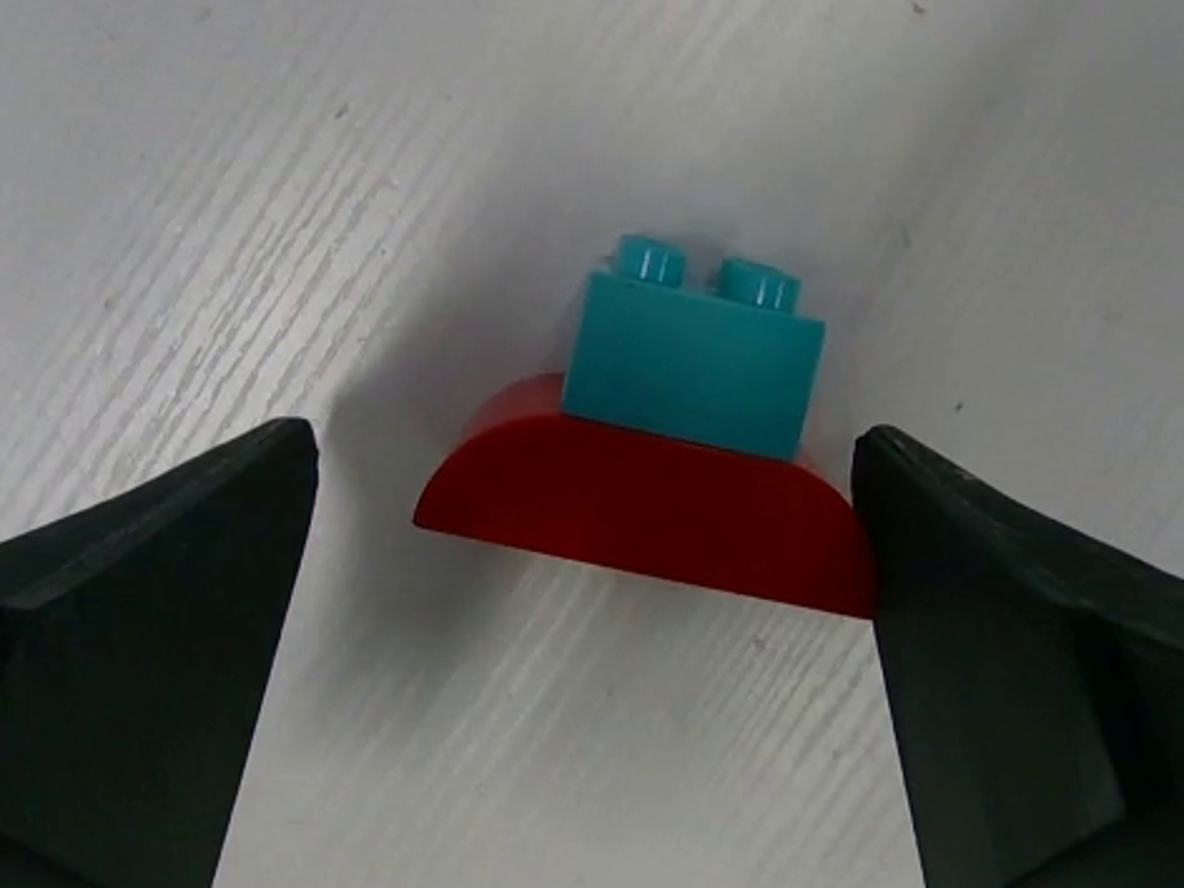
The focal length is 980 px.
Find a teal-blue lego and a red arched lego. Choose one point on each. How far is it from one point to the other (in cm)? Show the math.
Teal-blue lego: at (708, 367), depth ≈ 12.6 cm
Red arched lego: at (540, 480), depth ≈ 12.6 cm
Offset across the image ≈ 2.6 cm
Depth offset = 12.6 - 12.6 = 0.0 cm
Straight-line distance = √(offset across the image² + depth offset²) = √(2.6² + 0.0²) = 2.6 cm
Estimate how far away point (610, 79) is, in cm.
15.0
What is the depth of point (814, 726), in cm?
16.4
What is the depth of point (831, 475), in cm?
15.8
